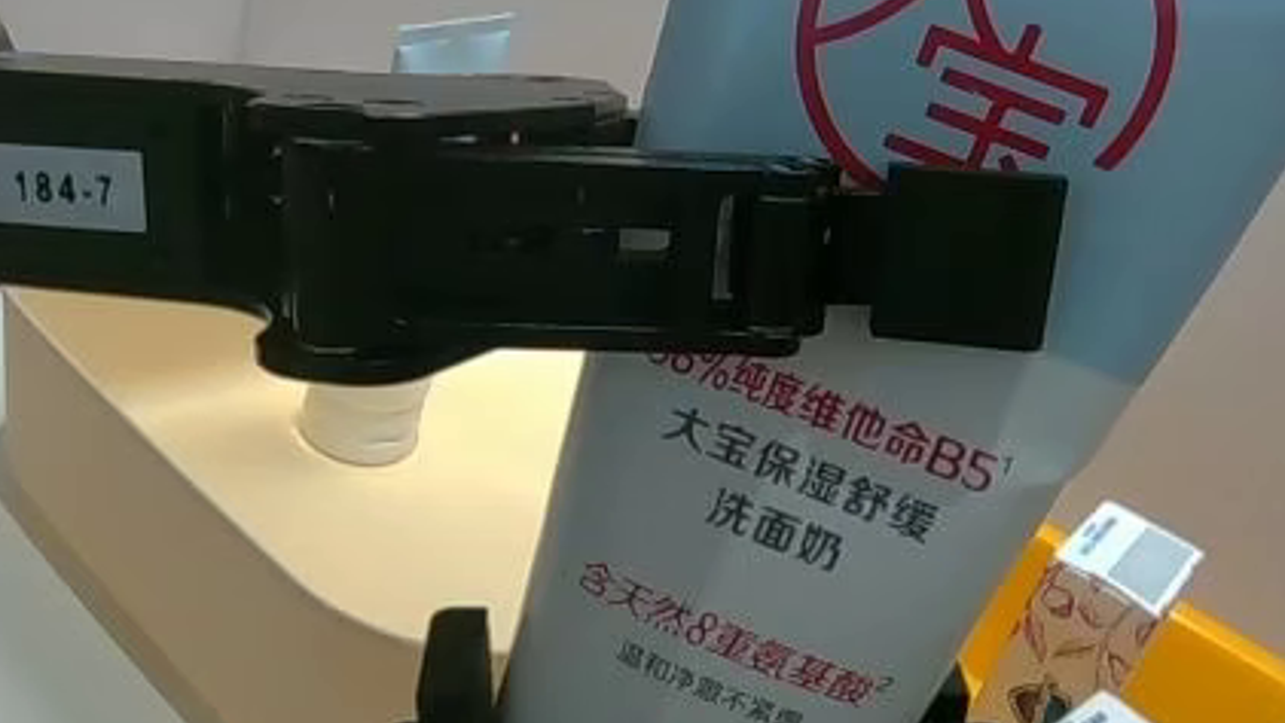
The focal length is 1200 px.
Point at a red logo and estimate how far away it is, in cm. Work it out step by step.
Position in the image: (1005, 102)
Endpoints: (798, 23), (1176, 3)
Apparent span = sqrt((1176 - 798)**2 + (23 - 3)**2) = 379 px
Actual span ~ 3.4 cm
Depth = focal length * actual span / apparent span = 1200 * 3.4 / 379 = 10.8 cm
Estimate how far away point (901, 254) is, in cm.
11.4
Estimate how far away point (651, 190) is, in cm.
11.7
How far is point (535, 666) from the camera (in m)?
0.149
